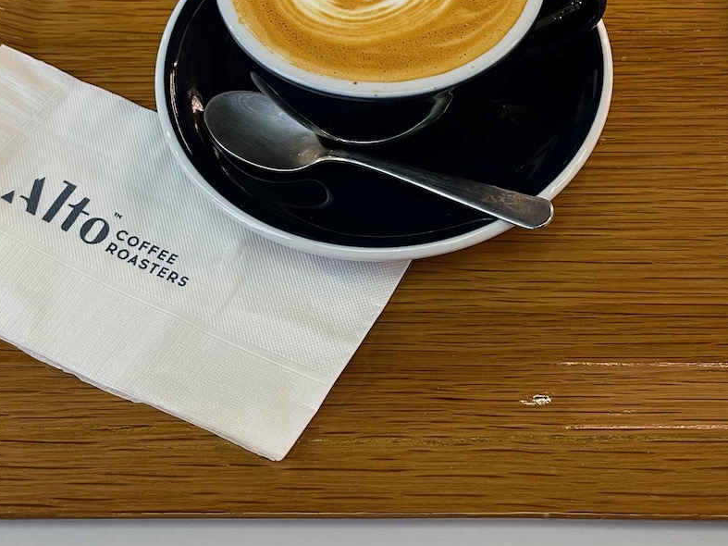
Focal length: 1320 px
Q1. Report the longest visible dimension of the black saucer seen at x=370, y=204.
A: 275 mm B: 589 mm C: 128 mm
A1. C

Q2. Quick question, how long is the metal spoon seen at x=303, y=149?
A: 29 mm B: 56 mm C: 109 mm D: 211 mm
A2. C

